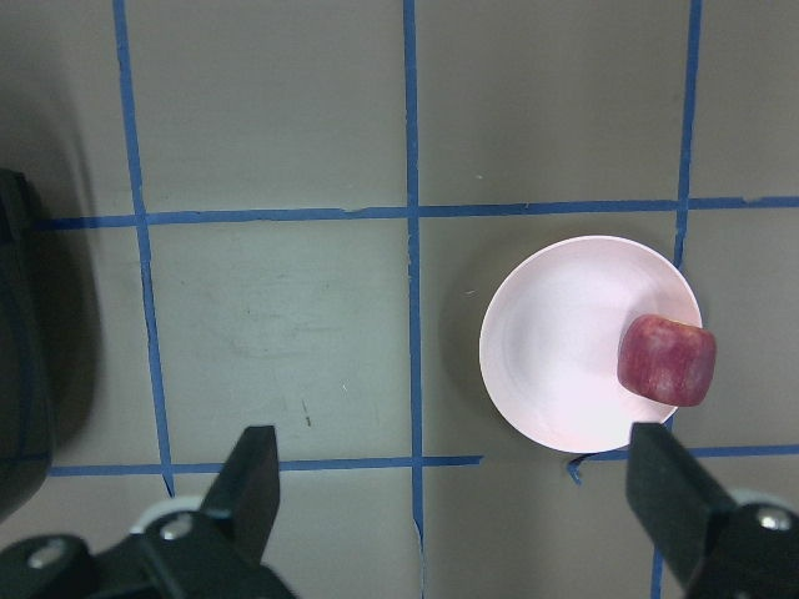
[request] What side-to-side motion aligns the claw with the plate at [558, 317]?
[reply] right by 0.116 m
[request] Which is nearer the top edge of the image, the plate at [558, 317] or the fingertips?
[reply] the plate at [558, 317]
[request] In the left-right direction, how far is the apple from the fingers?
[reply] right by 0.189 m
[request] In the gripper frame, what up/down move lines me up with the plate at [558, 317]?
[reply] down by 0.057 m
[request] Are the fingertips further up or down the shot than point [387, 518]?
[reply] up
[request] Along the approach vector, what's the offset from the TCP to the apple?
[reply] 0.307 m
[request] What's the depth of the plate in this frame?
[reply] 0.532 m
